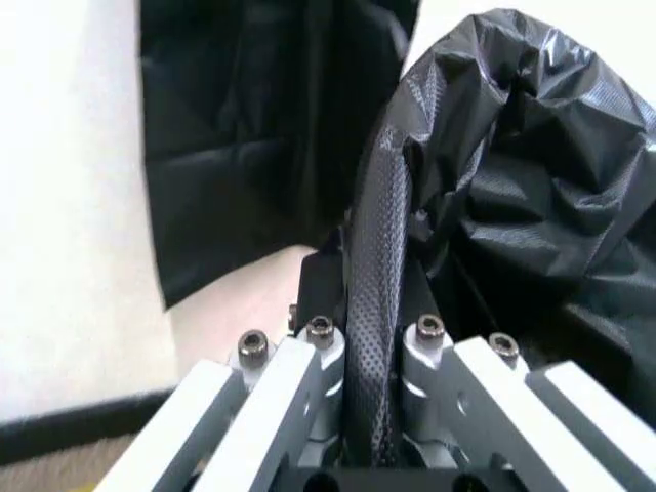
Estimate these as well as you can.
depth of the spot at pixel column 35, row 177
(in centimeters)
29.8 centimeters
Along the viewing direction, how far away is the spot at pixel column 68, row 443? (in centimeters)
41.6 centimeters
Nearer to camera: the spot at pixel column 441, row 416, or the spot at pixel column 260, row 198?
The spot at pixel column 441, row 416
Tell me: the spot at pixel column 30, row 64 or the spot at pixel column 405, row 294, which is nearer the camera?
The spot at pixel column 405, row 294
